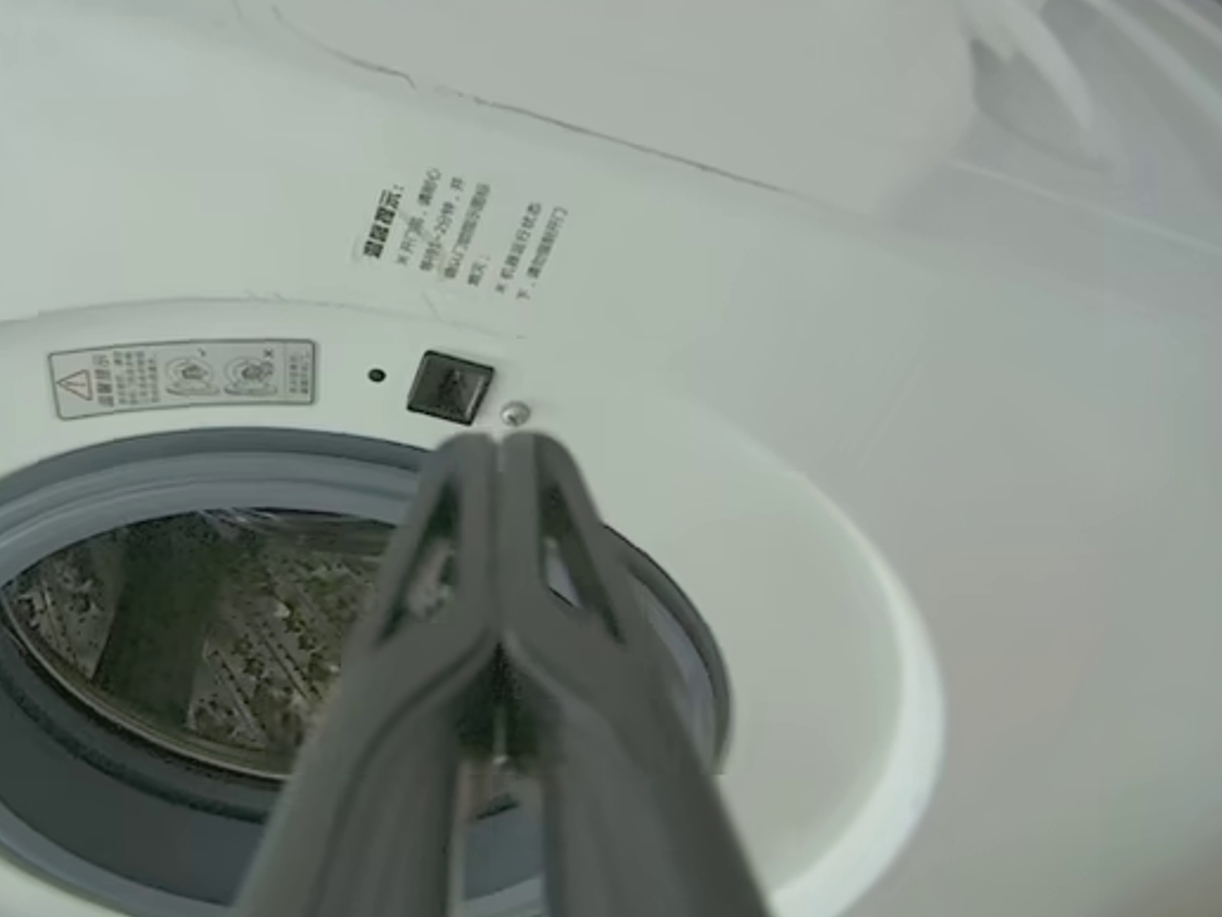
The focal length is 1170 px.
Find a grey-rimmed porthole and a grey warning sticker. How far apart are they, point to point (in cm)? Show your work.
Grey-rimmed porthole: pixel (67, 695), depth ~ 59.0 cm
Grey warning sticker: pixel (223, 370), depth ~ 35.4 cm
Offset across the image ~ 20.8 cm
Depth offset = 59.0 - 35.4 = 23.6 cm
Straight-line distance = sqrt(offset across the image**2 + depth offset**2) = sqrt(20.8**2 + 23.6**2) = 31.5 cm
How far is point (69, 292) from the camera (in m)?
0.312
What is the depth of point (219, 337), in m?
0.345
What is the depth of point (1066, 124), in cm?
42.6
